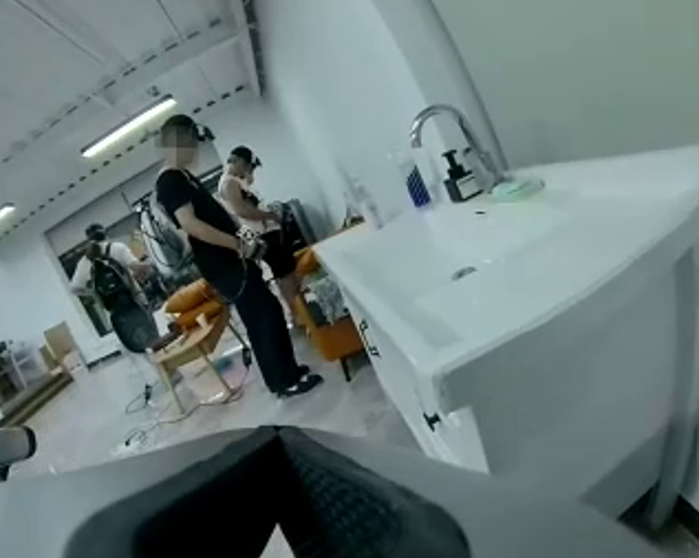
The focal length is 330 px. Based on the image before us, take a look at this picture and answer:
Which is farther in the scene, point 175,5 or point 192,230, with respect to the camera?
point 175,5

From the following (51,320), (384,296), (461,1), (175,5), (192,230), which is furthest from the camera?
(51,320)

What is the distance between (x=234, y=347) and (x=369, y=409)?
1.820 meters

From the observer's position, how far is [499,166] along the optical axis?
3.369ft

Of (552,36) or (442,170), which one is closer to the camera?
(552,36)

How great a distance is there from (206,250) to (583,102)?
159.9cm

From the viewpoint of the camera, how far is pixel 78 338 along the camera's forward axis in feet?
11.270

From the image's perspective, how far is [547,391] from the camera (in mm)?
387

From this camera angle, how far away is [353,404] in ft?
5.191

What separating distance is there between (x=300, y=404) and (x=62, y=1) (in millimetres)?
2943

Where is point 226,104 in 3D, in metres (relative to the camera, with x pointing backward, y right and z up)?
(-3.841, -1.571, 2.317)

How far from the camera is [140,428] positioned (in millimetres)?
2034

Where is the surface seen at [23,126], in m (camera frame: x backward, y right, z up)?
(-2.051, -3.058, 1.462)

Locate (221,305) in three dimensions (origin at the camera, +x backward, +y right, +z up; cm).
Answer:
(-253.5, -102.1, -22.2)

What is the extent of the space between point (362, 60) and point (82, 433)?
11.111 ft

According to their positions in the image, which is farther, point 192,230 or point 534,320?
point 192,230

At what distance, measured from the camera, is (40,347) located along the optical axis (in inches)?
127.80

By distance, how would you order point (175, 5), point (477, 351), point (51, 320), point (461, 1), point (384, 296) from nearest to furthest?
1. point (477, 351)
2. point (384, 296)
3. point (461, 1)
4. point (175, 5)
5. point (51, 320)

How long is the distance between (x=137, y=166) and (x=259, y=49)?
80.70 inches

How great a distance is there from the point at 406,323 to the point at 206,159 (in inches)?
171.07

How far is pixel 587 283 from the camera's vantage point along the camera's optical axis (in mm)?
354

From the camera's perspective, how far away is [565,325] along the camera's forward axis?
35.7 cm

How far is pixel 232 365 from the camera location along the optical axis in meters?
2.590
